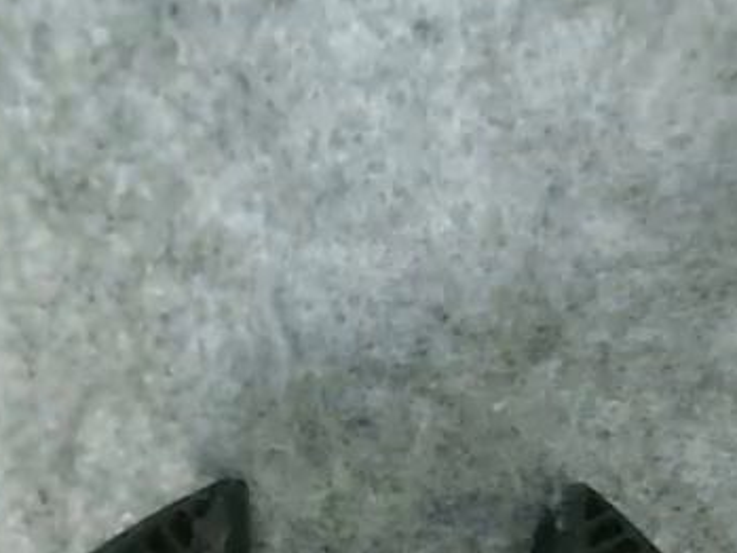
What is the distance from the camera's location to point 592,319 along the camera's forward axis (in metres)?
0.119

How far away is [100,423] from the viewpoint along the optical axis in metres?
0.113

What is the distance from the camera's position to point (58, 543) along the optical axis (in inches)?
4.53

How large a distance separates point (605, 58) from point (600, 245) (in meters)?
0.022

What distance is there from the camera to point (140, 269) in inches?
4.36

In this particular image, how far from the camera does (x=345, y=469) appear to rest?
118 millimetres

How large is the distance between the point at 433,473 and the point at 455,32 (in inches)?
2.10

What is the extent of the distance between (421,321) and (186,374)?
0.029 meters

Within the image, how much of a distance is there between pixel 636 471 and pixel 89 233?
0.075 metres

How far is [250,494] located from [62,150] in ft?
0.154

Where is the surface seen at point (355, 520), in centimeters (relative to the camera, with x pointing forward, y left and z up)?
(12.0, 0.2, -3.1)

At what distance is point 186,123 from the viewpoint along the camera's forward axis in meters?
0.109

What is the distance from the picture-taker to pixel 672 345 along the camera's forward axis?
4.75 inches

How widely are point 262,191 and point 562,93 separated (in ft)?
0.120

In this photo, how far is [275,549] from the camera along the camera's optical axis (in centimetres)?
11.9

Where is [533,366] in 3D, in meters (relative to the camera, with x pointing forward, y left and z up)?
(0.119, -0.021, -0.011)

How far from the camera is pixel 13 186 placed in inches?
4.23

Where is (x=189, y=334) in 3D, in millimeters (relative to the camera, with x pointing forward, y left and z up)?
(113, 21, -7)
